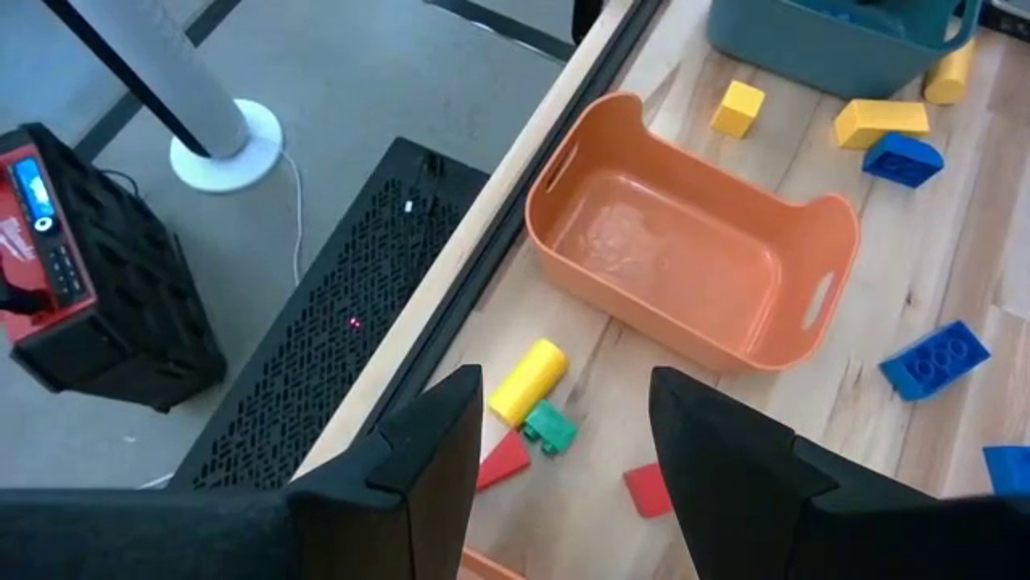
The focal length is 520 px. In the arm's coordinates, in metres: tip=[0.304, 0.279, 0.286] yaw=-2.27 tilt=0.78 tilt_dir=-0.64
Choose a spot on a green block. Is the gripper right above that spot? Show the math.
Green block: at (549, 427)
Where the gripper would land: (559, 489)
Gap right in the picture ≈ -0.005 m
Gap up in the picture ≈ 0.036 m
Picture right, in the arm's axes = (cos(yaw), sin(yaw)) = (cos(-2.27), sin(-2.27)) = (-0.644, -0.765)
Picture up, in the arm's axes = (-sin(yaw), cos(yaw)) = (0.765, -0.644)
Move = gap right × picture right + gap up × picture up = -0.005 × (-0.644, -0.765) + 0.036 × (0.765, -0.644) = (0.031, -0.019) m
New position = tip + move = (0.304, 0.279) + (0.031, -0.019) = (0.335, 0.260) m
Distance to move = √(0.031² + (-0.019)²) = 0.036 m
Lined up (within 0.02 m)? 0.036 ≥ 0.02, so no
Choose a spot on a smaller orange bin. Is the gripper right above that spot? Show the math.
Smaller orange bin: at (713, 263)
Where the gripper would land: (559, 489)
Gap right in the picture ≈ 0.130 m
Gap up in the picture ≈ 0.169 m
Picture right, in the arm's axes = (cos(yaw), sin(yaw)) = (cos(-2.27), sin(-2.27)) = (-0.644, -0.765)
Picture up, in the arm's axes = (-sin(yaw), cos(yaw)) = (0.765, -0.644)
Move = gap right × picture right + gap up × picture up = 0.130 × (-0.644, -0.765) + 0.169 × (0.765, -0.644) = (0.046, -0.208) m
New position = tip + move = (0.304, 0.279) + (0.046, -0.208) = (0.350, 0.071) m
Distance to move = √(0.046² + (-0.208)²) = 0.213 m
Lined up (within 0.02 m)? 0.213 ≥ 0.02, so no
